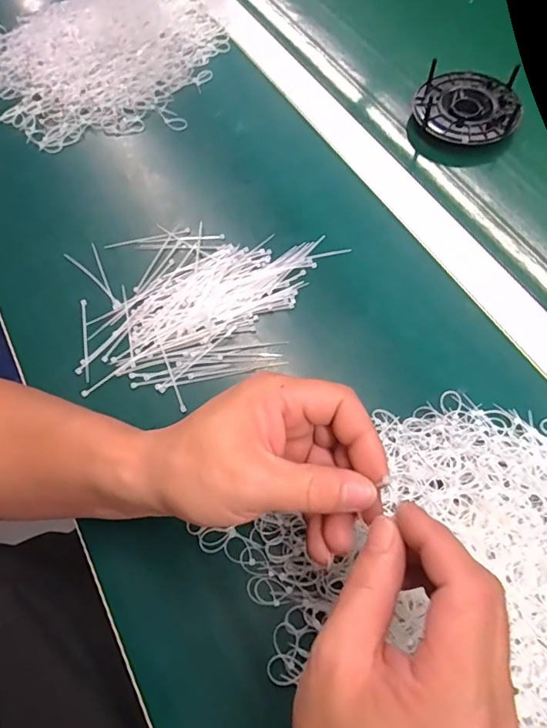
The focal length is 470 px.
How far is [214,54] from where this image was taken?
0.538m

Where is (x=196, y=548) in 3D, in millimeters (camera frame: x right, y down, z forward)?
(-52, 124, 314)

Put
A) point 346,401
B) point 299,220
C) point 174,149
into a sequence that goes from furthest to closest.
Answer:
point 174,149
point 299,220
point 346,401

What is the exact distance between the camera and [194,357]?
37.2cm

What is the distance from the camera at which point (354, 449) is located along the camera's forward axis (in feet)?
0.768

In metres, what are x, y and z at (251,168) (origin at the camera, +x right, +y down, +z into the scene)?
(-0.021, -0.189, 0.455)

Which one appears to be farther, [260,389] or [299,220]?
[299,220]

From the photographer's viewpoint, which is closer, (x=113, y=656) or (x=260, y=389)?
(x=260, y=389)

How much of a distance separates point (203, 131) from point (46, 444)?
0.361 meters

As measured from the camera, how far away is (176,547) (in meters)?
0.313

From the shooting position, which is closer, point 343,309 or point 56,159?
point 343,309

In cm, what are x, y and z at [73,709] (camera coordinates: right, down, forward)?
(-11.0, 19.1, 25.9)

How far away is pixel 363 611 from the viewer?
0.637 feet

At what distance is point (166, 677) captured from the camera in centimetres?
28.1

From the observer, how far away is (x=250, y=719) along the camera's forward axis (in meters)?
0.267

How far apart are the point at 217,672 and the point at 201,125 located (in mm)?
481

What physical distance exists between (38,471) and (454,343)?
0.991 feet

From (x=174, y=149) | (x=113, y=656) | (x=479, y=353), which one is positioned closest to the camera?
(x=113, y=656)

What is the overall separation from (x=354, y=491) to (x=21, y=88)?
1.886ft

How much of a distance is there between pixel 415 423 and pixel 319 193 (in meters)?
0.242

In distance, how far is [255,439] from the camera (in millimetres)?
230

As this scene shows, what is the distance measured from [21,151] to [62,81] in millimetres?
96

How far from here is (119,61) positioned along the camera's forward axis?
0.525 m
